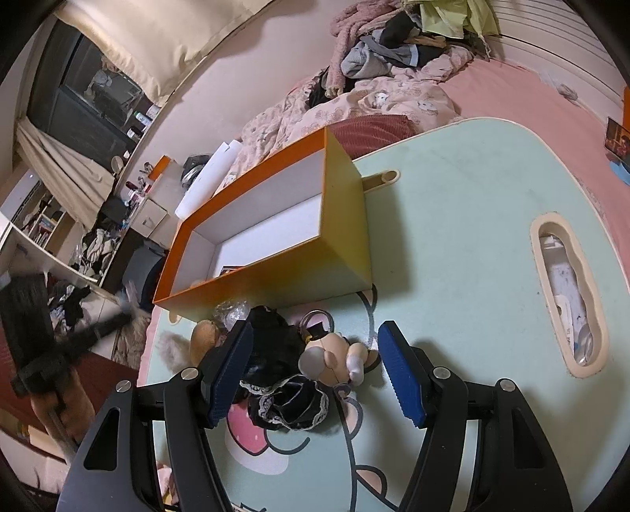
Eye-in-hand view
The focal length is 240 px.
Work out how far point 147,274 is from the camera's viewpoint. (in meters) Format: JSON -> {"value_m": 1.5}
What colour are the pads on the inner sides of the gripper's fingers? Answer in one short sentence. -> The pads are blue.
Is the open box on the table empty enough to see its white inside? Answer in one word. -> Yes
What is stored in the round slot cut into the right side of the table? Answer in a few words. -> The slot is elongated, not round.
